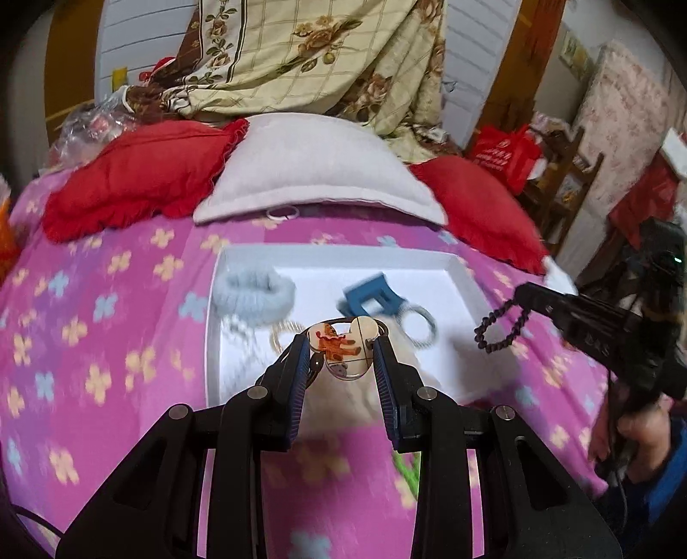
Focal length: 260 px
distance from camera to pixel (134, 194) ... 30.6 cm
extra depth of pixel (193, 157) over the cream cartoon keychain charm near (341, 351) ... 22.0 cm
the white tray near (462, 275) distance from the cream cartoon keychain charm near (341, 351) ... 30.9 cm
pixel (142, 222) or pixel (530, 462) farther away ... Pixel (142, 222)
